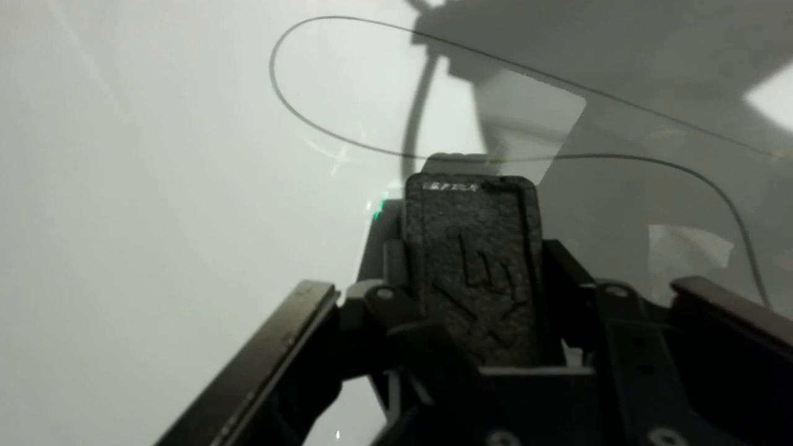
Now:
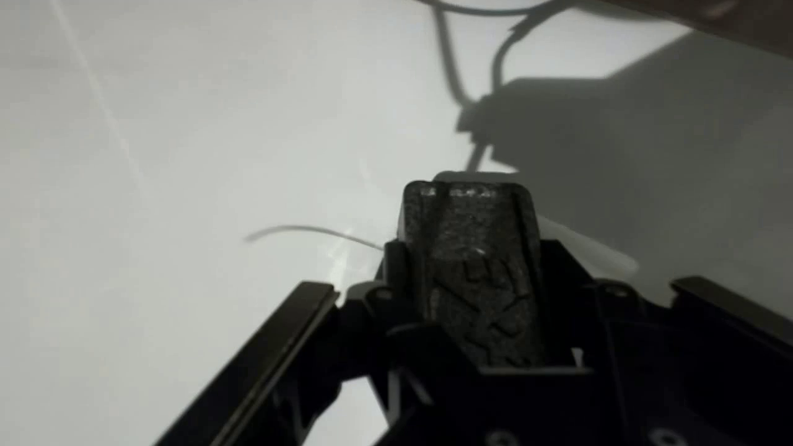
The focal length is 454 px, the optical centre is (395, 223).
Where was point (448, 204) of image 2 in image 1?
moved
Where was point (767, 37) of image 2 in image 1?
out of view
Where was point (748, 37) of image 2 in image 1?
out of view
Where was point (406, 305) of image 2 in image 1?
on the gripper
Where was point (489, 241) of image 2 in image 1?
moved
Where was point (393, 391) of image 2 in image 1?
on the gripper
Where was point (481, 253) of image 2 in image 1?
moved
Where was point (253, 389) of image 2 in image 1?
on the gripper
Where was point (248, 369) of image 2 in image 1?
on the gripper
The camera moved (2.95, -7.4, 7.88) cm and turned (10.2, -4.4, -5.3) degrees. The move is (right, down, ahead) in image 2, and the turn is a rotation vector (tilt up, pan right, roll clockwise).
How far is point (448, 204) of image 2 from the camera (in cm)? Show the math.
In image 1: it moved, so can't triangulate
Depth by eye: about 16.3 cm
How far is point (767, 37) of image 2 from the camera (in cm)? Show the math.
In image 1: out of view, so can't triangulate
Depth by eye: about 35.8 cm
